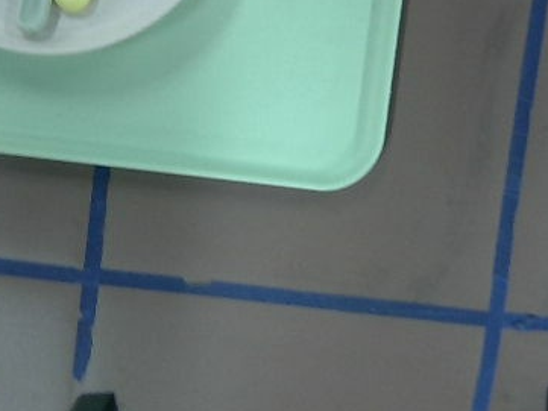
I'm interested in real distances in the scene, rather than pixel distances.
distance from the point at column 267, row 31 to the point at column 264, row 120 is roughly 52 mm
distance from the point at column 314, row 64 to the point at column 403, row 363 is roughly 190 mm
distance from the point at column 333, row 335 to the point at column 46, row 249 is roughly 180 mm
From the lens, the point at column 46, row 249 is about 421 mm away.
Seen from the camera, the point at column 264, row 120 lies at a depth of 411 mm.
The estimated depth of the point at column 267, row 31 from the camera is 403 mm.
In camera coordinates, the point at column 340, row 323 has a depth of 434 mm.
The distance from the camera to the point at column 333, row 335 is 435 mm.
